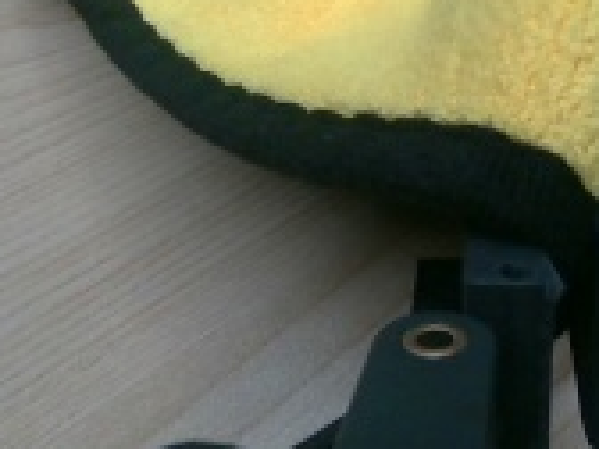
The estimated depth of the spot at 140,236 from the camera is 16 cm.
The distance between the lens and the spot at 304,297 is 14 cm.
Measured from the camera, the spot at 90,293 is 15 cm away.
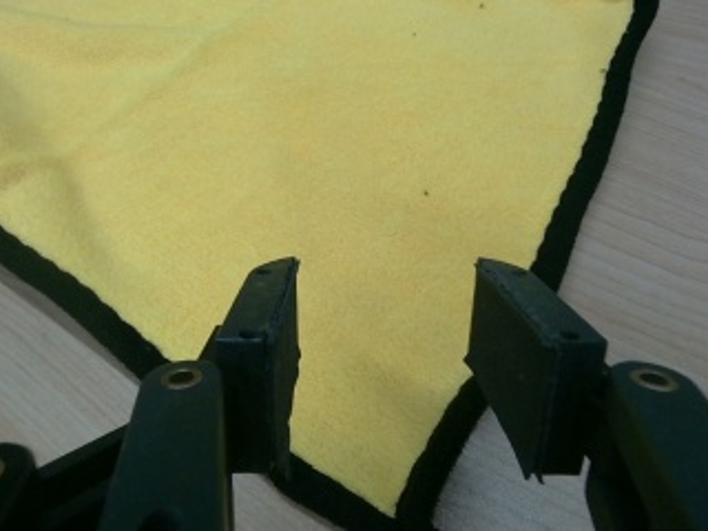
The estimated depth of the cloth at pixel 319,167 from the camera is 19 cm.
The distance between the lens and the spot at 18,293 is 16 cm.
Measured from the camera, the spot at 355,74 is 23 cm away.
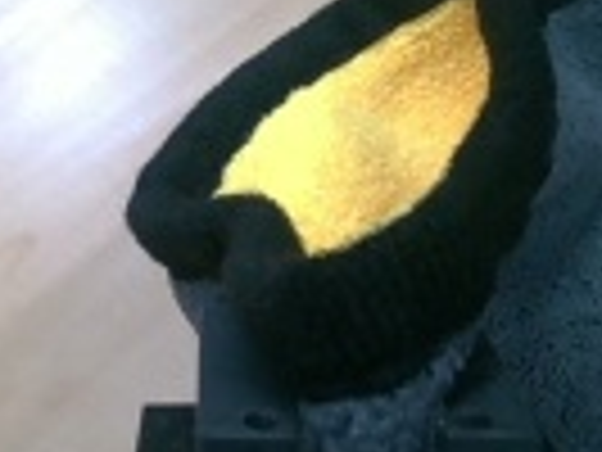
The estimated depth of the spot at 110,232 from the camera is 26 cm.
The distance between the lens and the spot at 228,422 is 8 cm.
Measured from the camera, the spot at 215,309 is 9 cm away.
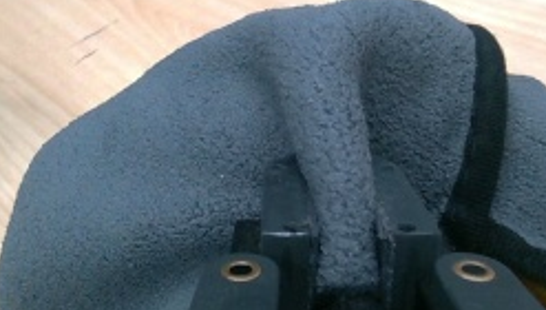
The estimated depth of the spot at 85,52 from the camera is 34 cm.
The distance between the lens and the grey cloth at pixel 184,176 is 11 cm.
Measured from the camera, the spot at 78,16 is 38 cm away.
